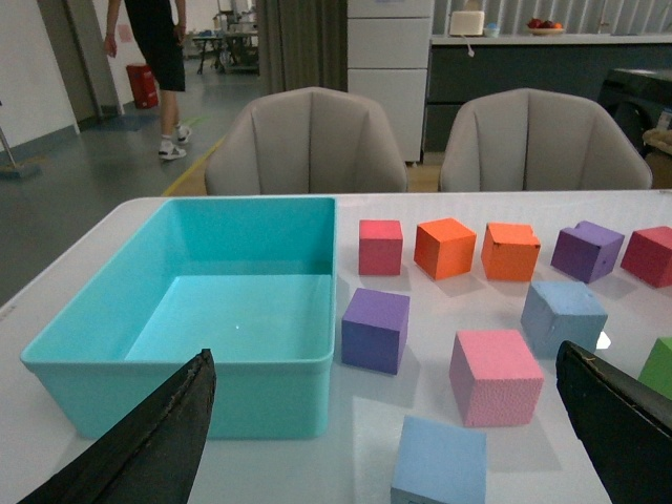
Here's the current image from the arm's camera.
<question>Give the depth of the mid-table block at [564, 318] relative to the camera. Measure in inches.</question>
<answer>Roughly 16.5 in.</answer>
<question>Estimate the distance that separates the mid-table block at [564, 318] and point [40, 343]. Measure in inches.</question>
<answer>Just about 18.7 in.</answer>
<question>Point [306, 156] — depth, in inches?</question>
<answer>It's 42.1 in away.</answer>
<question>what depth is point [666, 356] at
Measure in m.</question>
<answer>It's roughly 0.375 m from the lens.</answer>
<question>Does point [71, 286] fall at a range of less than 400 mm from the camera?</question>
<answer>no</answer>
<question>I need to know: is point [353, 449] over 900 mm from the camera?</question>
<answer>no</answer>
